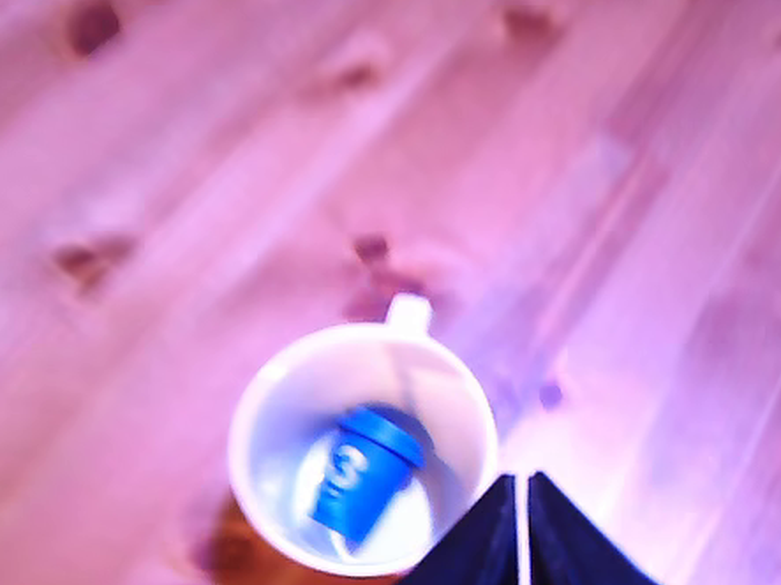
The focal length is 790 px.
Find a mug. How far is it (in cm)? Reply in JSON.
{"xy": [335, 369], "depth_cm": 28.1}
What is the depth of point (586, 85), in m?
0.446
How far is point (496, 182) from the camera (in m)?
0.407
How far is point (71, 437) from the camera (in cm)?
32.2
